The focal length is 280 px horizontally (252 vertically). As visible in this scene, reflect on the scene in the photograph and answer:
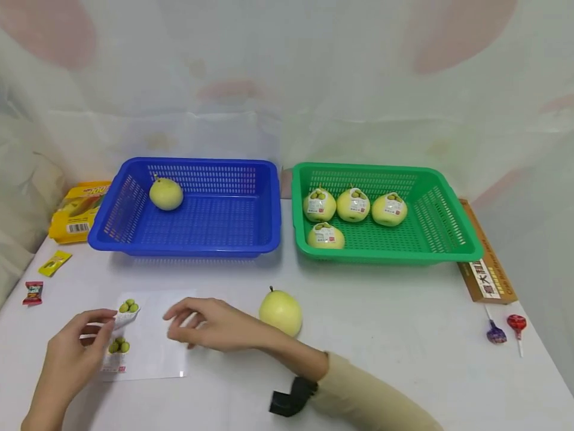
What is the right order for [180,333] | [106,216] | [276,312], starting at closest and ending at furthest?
1. [180,333]
2. [276,312]
3. [106,216]

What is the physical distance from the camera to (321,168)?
0.66m

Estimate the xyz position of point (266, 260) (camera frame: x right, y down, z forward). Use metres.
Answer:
(-0.045, 0.108, 0.605)

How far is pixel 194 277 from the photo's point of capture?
1.875ft

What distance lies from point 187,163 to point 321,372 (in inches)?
21.13

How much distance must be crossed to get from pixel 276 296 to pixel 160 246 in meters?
0.29

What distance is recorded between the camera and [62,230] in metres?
0.55

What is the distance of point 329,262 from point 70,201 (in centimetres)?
61.7

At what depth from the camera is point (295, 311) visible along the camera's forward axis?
1.595 ft

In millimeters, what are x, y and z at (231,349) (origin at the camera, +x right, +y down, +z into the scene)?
(-73, 193, 362)

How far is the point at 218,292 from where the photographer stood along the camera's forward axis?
55.4 cm

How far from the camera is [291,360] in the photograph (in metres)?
0.37

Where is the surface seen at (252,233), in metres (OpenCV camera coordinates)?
(-0.081, 0.048, 0.649)

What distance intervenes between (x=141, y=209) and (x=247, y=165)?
28.0cm

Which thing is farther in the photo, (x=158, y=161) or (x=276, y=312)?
(x=158, y=161)

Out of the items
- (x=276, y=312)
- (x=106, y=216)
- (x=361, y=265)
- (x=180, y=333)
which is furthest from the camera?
(x=361, y=265)

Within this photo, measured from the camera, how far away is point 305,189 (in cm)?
70.0

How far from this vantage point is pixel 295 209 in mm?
582

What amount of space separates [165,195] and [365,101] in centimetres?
47.0

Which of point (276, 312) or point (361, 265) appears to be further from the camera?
point (361, 265)

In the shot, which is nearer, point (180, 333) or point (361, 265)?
point (180, 333)

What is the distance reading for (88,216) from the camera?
0.57 meters

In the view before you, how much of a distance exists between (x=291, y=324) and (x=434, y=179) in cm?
48.9
